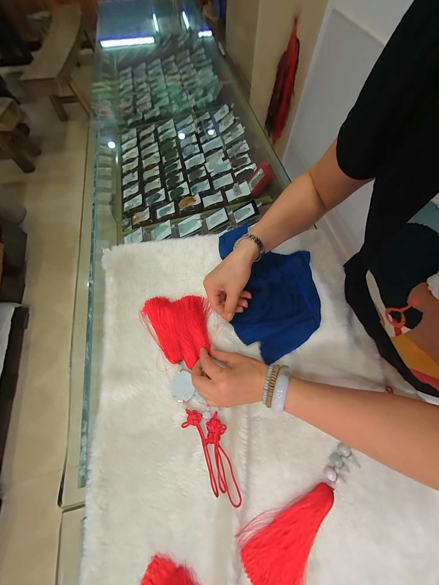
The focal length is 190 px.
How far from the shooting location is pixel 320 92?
1275 mm

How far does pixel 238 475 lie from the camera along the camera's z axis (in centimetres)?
27.5

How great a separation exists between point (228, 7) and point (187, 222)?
2.430 m

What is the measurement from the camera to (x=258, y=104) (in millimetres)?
1227

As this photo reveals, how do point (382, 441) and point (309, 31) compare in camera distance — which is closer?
point (382, 441)

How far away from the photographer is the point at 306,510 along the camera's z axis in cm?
25.9

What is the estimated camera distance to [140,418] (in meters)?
0.317

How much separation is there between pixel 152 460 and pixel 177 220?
612 mm

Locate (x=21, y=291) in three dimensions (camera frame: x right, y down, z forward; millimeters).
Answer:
(-1365, -7, 1284)

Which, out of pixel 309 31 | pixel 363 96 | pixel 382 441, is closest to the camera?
pixel 382 441

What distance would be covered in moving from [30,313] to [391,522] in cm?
186.9

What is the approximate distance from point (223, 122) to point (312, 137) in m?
1.129

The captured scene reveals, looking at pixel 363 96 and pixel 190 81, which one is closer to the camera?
pixel 363 96

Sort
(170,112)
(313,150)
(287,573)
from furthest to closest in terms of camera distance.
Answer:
(313,150)
(170,112)
(287,573)

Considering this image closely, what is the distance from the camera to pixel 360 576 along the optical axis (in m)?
0.247

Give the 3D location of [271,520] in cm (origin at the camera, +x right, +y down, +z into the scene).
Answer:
(7.4, 32.5, 26.5)

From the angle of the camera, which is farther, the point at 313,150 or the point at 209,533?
the point at 313,150

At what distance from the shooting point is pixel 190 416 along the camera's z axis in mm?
312

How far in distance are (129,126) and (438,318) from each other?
1177 mm

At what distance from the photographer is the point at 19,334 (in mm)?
1172

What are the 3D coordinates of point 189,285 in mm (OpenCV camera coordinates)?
(-67, -16, 409)

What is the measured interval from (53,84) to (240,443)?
2615 millimetres

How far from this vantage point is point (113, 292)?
397 mm
